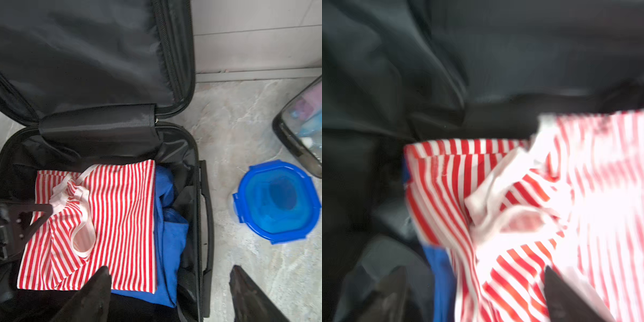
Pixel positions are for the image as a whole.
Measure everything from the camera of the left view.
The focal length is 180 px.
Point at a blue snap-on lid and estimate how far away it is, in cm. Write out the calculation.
Pixel: (277, 201)
Opposite edges: (257, 235), (299, 168)
Span in the image = √((299 - 257)² + (235 - 168)²) = 79 px
Physical span ≈ 8.8 cm
Depth = focal length × physical span / span in the image = 180 × 8.8 / 79 = 20.1 cm
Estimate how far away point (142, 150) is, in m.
0.363
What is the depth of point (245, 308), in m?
0.074
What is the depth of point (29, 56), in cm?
26.4
